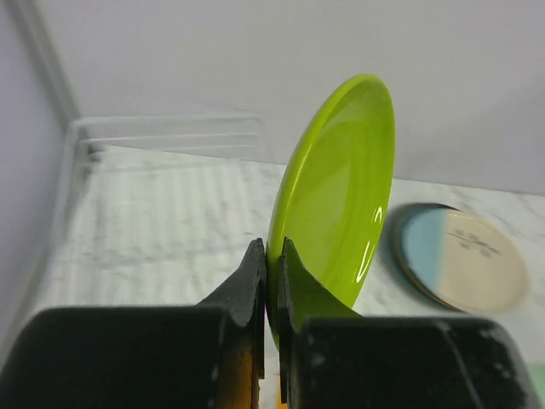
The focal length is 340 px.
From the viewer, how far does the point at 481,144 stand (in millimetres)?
640

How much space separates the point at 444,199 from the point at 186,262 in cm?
54.1

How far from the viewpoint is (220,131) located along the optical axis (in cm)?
61.9

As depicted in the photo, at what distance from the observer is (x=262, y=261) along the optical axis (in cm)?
11.4

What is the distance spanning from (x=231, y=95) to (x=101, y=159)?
0.281 m

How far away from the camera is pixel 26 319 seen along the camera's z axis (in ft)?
1.523

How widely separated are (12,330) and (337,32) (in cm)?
62.0

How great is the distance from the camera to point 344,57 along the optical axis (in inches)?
19.73

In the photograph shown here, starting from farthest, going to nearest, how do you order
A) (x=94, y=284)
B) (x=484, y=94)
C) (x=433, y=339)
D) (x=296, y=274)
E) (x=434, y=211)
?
(x=434, y=211) > (x=484, y=94) > (x=94, y=284) > (x=296, y=274) > (x=433, y=339)

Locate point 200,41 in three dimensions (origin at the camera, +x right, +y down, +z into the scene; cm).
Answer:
(-11.2, -23.9, 48.2)

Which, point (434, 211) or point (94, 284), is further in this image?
point (434, 211)

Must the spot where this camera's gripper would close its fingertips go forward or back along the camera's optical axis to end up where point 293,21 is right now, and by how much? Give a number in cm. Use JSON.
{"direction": "forward", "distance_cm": 30.9}

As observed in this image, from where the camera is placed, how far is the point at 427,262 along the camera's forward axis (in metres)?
0.561

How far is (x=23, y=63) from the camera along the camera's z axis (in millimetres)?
451

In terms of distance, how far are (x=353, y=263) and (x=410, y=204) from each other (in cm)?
50.2

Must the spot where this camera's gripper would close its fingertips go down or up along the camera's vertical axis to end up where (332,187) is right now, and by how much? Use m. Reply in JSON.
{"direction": "up", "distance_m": 0.030}

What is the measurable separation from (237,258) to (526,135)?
1.908 ft

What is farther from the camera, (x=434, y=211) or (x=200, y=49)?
(x=434, y=211)

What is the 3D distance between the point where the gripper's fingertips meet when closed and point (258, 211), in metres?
0.465

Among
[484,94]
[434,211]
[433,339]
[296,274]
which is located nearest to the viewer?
[433,339]

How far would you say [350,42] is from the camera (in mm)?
481

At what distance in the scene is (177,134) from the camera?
2.042 ft

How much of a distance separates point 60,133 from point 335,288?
22.23 inches

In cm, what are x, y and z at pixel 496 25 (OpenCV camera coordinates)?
(30.5, -25.0, 46.0)

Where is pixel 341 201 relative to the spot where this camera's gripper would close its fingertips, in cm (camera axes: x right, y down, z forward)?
(4.1, -2.1, 5.9)

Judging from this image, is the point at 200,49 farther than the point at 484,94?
No

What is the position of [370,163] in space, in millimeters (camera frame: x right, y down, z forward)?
(58, -27, 210)
